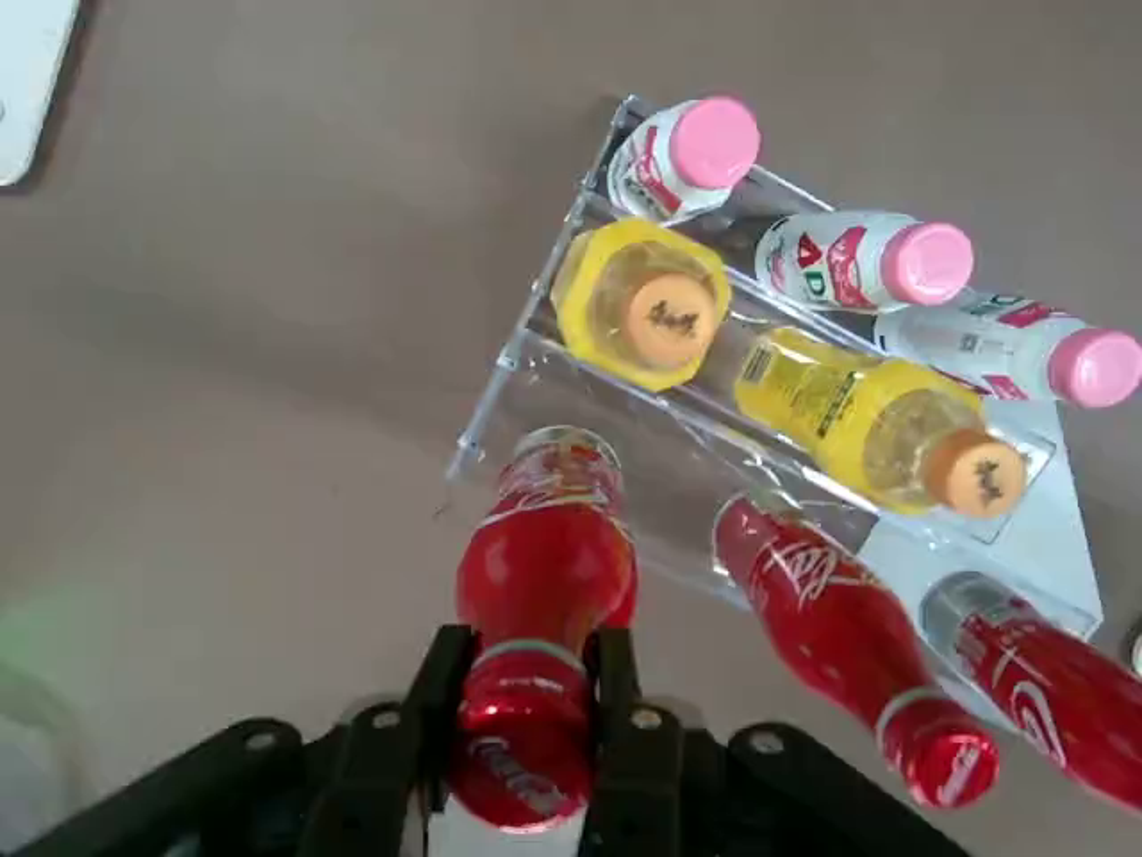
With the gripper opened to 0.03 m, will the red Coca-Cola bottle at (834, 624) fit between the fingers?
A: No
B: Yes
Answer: A
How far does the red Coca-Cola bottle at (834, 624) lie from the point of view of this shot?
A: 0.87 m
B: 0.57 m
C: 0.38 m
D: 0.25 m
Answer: D
